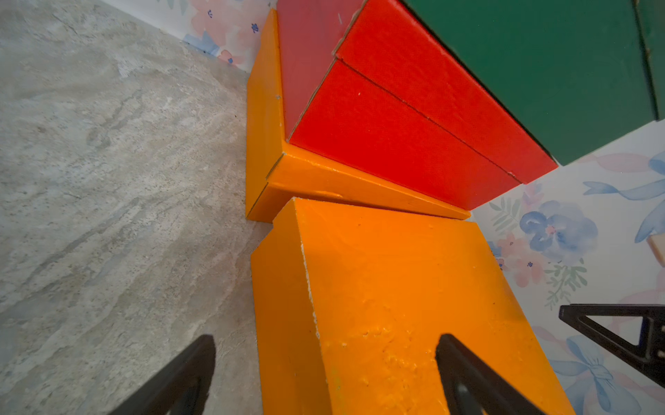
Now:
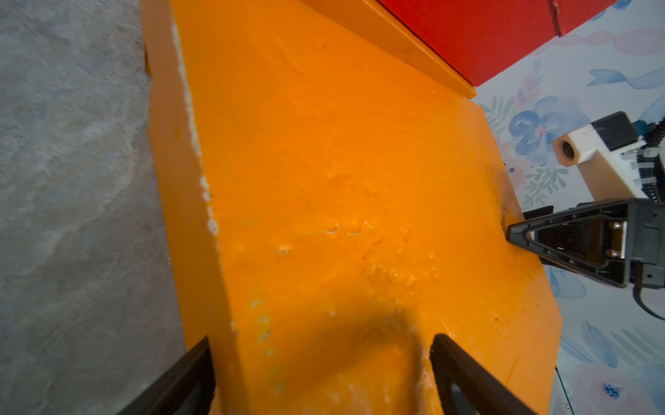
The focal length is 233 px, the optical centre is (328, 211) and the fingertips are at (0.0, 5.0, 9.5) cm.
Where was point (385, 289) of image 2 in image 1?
[396, 372]
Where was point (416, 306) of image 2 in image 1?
[418, 385]
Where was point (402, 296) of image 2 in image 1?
[408, 378]
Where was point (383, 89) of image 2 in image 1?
[391, 235]
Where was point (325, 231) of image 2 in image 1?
[362, 334]
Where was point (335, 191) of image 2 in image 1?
[366, 311]
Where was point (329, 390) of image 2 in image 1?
out of view
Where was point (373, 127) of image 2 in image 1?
[384, 266]
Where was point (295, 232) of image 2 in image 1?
[348, 336]
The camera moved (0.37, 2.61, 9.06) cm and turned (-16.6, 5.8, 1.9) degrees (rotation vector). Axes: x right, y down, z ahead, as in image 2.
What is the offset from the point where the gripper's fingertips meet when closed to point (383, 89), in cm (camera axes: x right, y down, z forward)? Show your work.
Same point in image 1: (391, 235)
Lens distortion: small, but non-square pixels can throw off triangulation
Estimated depth ≈ 15.3 cm
Right of the camera ≈ 3.6 cm
Down from the camera ≈ -7.5 cm
From the fingertips = (right, down, depth) − fingertips = (3.6, -7.5, 15.3) − (0.0, 5.0, 9.5) = (3.6, -12.5, 5.8) cm
Is that point where the fingertips would close? no
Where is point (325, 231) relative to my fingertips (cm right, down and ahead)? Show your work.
Same point in image 1: (362, 334)
Lens distortion: small, but non-square pixels can throw off triangulation
Estimated depth ≈ 9.0 cm
Right of the camera = (x − centre x) × depth / focal length = (325 − 328) × 9.0 / 233 = -0.1 cm
Down from the camera = (y − centre y) × depth / focal length = (231 − 211) × 9.0 / 233 = 0.8 cm
From the fingertips = (right, down, depth) − fingertips = (-0.1, 0.8, 9.0) − (0.0, 5.0, 9.5) = (-0.1, -4.2, -0.5) cm
Is that point where the fingertips would close? no
